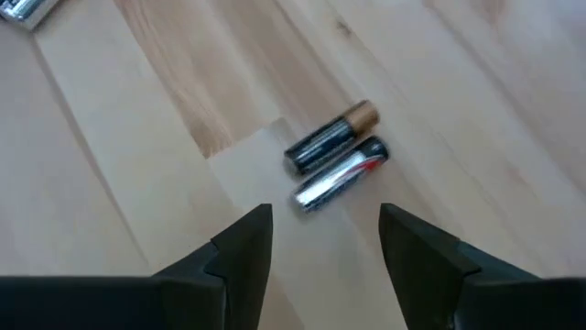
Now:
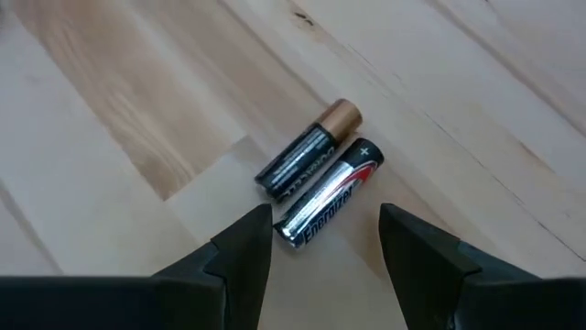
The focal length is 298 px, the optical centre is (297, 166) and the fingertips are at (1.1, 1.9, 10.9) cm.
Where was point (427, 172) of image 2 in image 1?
[423, 172]
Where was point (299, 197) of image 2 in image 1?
[316, 173]
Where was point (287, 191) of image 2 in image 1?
[310, 166]
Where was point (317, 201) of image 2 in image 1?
[329, 179]
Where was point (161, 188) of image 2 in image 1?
[205, 148]
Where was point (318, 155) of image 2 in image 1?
[339, 141]
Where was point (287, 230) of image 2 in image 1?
[300, 197]
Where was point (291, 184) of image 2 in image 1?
[314, 161]
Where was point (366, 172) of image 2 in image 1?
[374, 164]
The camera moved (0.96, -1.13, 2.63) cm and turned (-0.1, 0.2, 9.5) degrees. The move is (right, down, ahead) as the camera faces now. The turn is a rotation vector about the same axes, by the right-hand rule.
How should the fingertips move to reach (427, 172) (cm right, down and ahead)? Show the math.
Match in image 1: (423, 172)
Lens distortion: small
Without the rotation = (423, 172) rotated by (0.1, -0.2, -9.5) degrees = (421, 151)
Shift in y = 151 - 172 = -21 px
Pixels from centre = 151 - 166 = -15 px
Depth = (focal length * move down - pixels from centre * move ahead) / shift = (298 * (-1.13) - (-15) * 2.63) / (-21) = (-336.74 - (-39.45)) / (-21) = -297.29 / (-21) = 14.2 cm
Right of the camera = (x - centre x) * depth / focal length = (427 - 297) * 14.2 / 298 = 6.2 cm
Down from the camera = (y - centre y) * depth / focal length = (172 - 166) * 14.2 / 298 = 0.3 cm
Offset = (right, down, depth) - fingertips = (6.2, 0.3, 14.2) - (1.1, 1.9, 10.9) = (5.1, -1.6, 3.3) cm
Between the fingers? no
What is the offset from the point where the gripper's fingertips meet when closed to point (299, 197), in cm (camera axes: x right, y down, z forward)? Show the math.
Match in image 1: (316, 173)
Lens distortion: small
Without the rotation = (316, 173) rotated by (0.1, -0.2, -9.5) degrees = (316, 169)
Shift in y = 169 - 197 = -28 px
Pixels from centre = 169 - 166 = 3 px
Depth = (focal length * move down - pixels from centre * move ahead) / shift = (298 * (-1.13) - 3 * 2.63) / (-28) = (-336.74 - 7.89) / (-28) = -344.63 / (-28) = 12.3 cm
Right of the camera = (x - centre x) * depth / focal length = (299 - 297) * 12.3 / 298 = 0.1 cm
Down from the camera = (y - centre y) * depth / focal length = (197 - 166) * 12.3 / 298 = 1.3 cm
Offset = (right, down, depth) - fingertips = (0.1, 1.3, 12.3) - (1.1, 1.9, 10.9) = (-1.0, -0.6, 1.4) cm
Between the fingers? maybe
